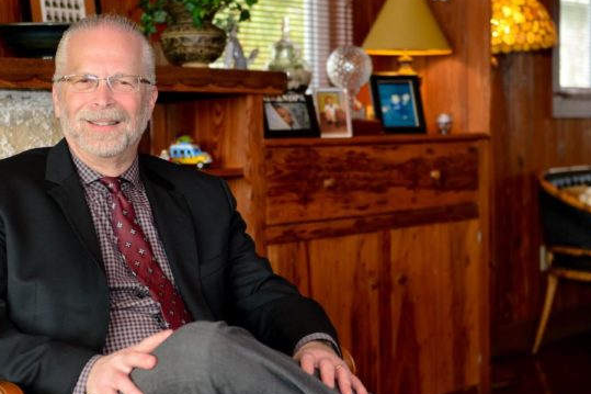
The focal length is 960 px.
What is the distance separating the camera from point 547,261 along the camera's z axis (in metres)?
4.98

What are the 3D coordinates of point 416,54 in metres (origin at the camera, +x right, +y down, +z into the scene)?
(0.49, -0.58, 3.94)

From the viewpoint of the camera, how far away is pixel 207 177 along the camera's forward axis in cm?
214

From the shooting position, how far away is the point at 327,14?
396 centimetres

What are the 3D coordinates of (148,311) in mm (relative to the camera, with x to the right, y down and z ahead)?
(-286, 222, 1859)

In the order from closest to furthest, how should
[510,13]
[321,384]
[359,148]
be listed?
[321,384] → [359,148] → [510,13]

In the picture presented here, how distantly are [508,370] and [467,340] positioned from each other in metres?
0.61

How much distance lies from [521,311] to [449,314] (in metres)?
1.27

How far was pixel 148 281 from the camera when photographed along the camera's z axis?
189 cm

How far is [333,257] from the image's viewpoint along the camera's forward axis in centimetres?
326

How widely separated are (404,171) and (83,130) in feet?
5.79

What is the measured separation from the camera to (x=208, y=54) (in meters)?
2.78

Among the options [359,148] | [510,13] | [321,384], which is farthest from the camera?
[510,13]

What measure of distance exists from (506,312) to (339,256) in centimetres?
176

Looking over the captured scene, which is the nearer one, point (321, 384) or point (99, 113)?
point (321, 384)

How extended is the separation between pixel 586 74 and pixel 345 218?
2.64m

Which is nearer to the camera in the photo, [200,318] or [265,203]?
[200,318]

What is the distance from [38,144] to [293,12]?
5.00 ft

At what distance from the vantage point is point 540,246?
4960 mm

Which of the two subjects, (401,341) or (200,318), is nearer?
(200,318)

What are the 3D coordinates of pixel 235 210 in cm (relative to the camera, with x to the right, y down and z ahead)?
(-13, 3, 214)

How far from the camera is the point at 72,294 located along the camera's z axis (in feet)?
5.75

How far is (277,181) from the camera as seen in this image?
3.04 meters
